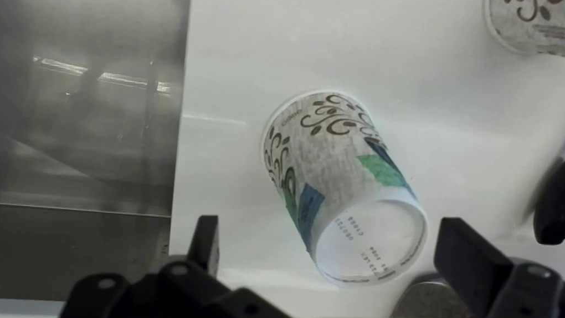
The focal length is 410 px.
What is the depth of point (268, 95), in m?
0.277
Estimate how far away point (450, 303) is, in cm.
33.1
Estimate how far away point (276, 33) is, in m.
0.256
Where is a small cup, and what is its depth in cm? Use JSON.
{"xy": [354, 210], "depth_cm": 19.7}
